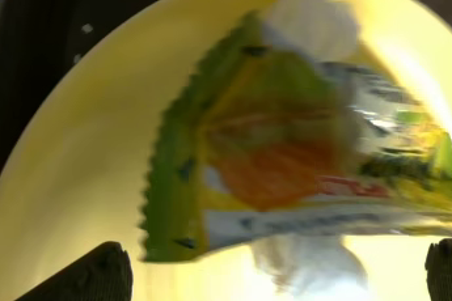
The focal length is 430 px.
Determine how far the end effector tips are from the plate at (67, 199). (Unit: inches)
2 in
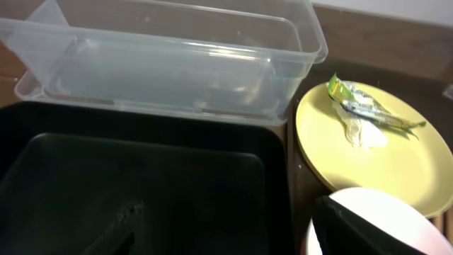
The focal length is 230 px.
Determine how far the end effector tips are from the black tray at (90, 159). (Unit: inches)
8 in
